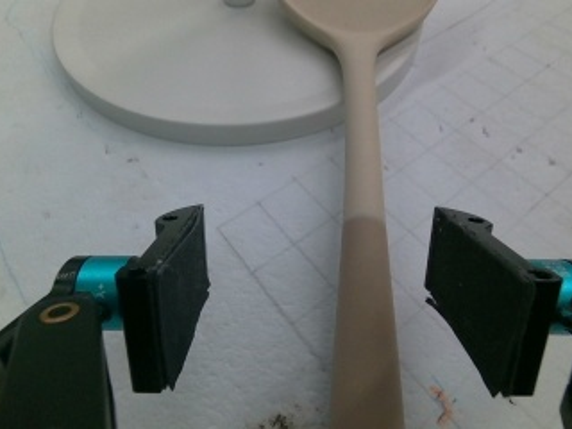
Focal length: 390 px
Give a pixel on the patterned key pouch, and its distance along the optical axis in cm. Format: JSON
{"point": null, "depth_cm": null}

